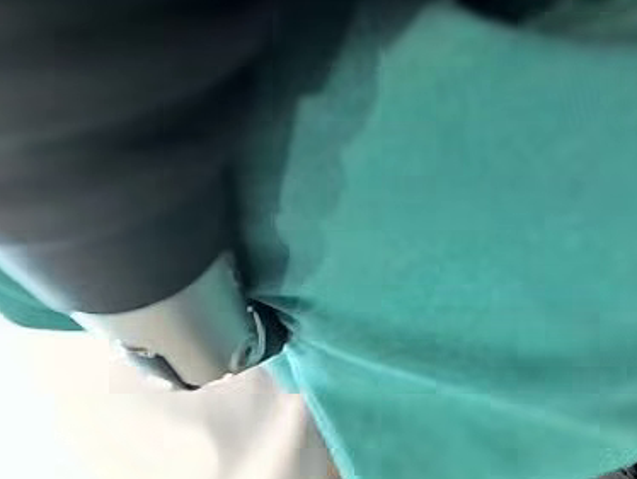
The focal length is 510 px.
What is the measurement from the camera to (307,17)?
8.5 cm

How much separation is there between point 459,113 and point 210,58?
42 mm

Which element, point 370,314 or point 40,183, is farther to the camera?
point 370,314

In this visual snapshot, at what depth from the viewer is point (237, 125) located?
91 millimetres

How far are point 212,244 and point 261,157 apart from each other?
2.0 centimetres

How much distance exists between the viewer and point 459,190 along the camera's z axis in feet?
0.357

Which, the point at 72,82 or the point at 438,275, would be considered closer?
the point at 72,82

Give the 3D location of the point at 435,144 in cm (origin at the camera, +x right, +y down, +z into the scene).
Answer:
(2.1, -1.7, 9.3)

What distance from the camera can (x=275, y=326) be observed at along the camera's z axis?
0.120 m

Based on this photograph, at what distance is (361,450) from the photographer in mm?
127

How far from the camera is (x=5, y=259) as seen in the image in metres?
0.096

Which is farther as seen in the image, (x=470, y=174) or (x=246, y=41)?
(x=470, y=174)

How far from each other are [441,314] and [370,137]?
0.132ft

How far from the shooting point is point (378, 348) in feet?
0.363

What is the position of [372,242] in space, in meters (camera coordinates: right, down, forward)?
(0.011, 0.001, 0.104)

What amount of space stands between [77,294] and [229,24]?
2.34 inches

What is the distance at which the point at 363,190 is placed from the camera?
9.9 centimetres

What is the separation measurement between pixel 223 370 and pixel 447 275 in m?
0.056

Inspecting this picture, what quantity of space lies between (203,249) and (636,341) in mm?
95

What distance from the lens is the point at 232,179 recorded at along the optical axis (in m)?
0.100

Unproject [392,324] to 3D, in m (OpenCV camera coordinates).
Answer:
(0.016, 0.019, 0.110)
